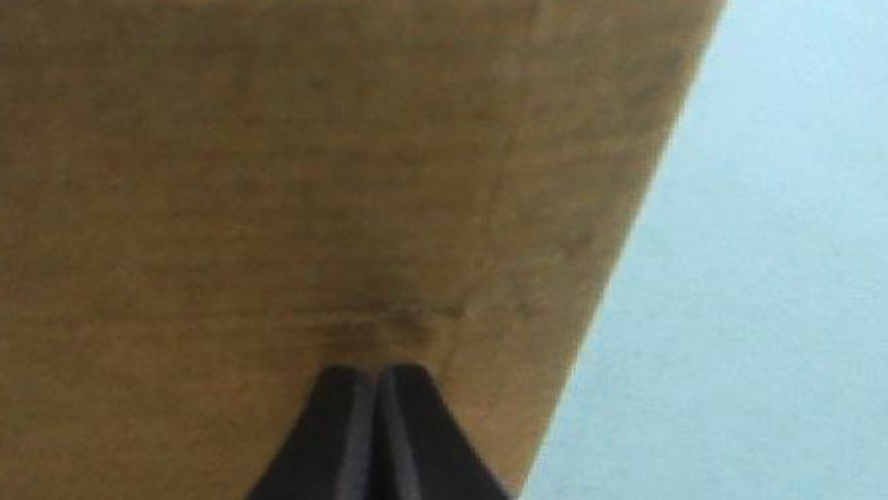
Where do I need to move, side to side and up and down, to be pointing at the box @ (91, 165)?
2.5 cm left, 4.3 cm up.
